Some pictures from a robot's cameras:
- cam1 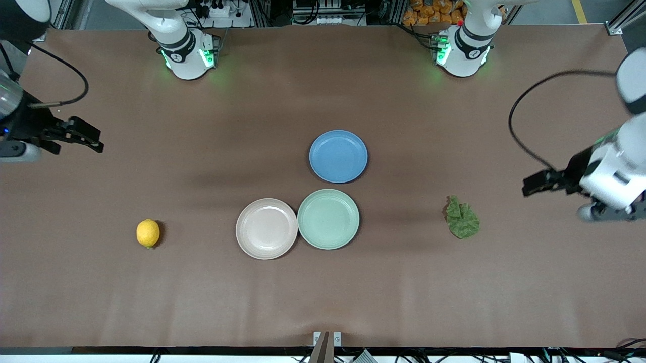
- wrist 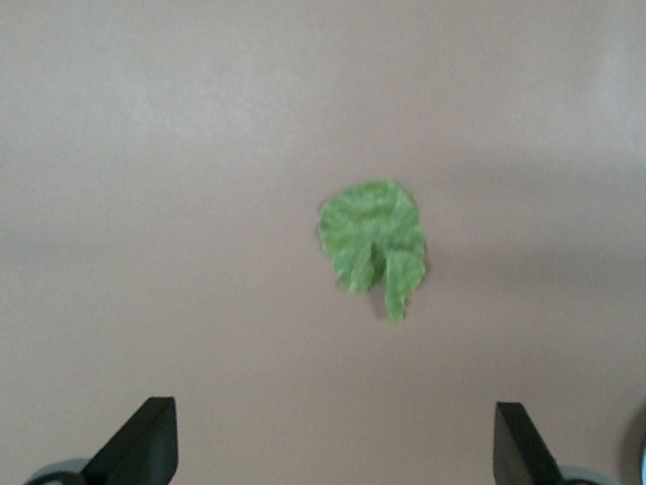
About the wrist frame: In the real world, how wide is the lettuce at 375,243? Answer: 9.7 centimeters
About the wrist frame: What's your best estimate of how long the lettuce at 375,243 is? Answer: 14.4 centimeters
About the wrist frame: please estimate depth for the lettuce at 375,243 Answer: 54.2 centimeters
